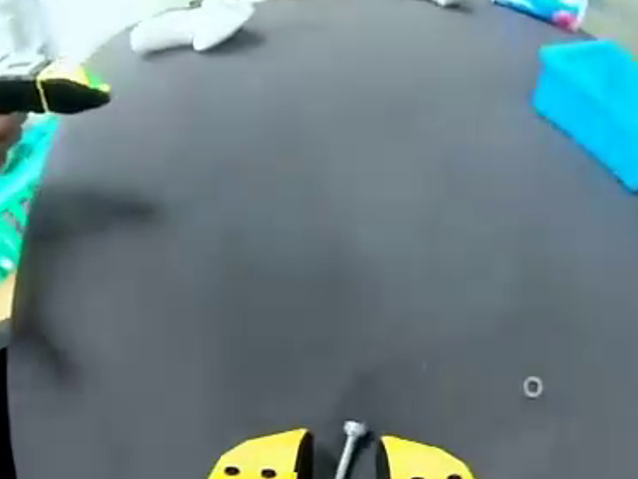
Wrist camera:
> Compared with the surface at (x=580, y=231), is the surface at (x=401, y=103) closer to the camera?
No.
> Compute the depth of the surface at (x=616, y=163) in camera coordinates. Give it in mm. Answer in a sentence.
Seen from the camera, the surface at (x=616, y=163) lies at a depth of 190mm.
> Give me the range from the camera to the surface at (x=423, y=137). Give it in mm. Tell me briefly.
From the lens, the surface at (x=423, y=137) is about 217mm away.
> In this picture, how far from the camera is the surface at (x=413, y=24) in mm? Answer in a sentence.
Judging by eye, the surface at (x=413, y=24) is 334mm from the camera.
